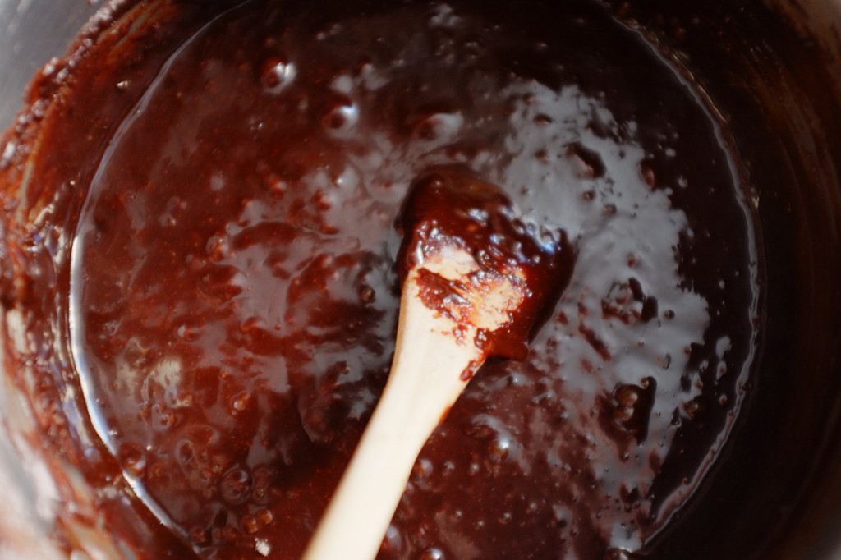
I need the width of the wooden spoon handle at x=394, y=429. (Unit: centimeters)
1.7 cm

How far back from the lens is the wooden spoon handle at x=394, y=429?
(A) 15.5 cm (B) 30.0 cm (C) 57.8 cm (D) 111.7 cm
B

